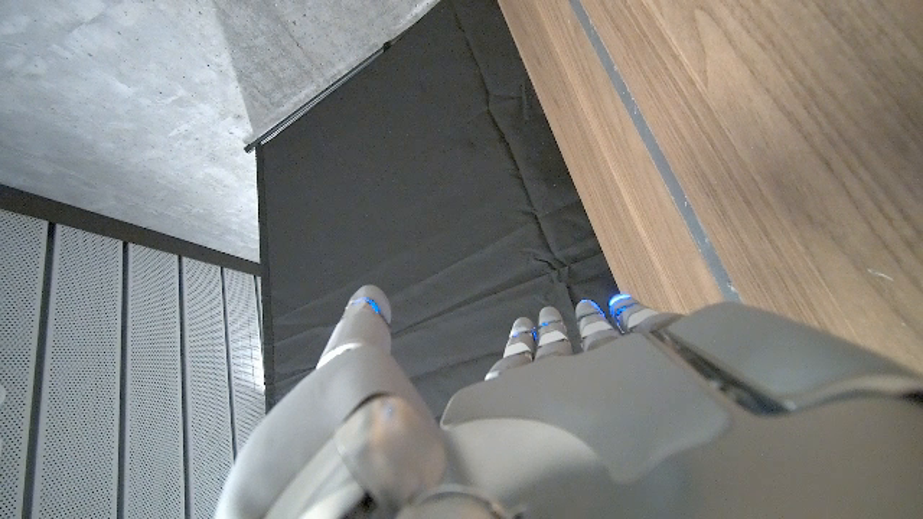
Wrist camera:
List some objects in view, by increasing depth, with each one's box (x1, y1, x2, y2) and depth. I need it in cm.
black fabric curtain: [258, 0, 617, 415], 76.5 cm
white perforated panel: [123, 245, 185, 518], 117.2 cm
white perforated panel: [183, 258, 234, 518], 136.9 cm
white perforated panel: [225, 270, 265, 451], 164.2 cm

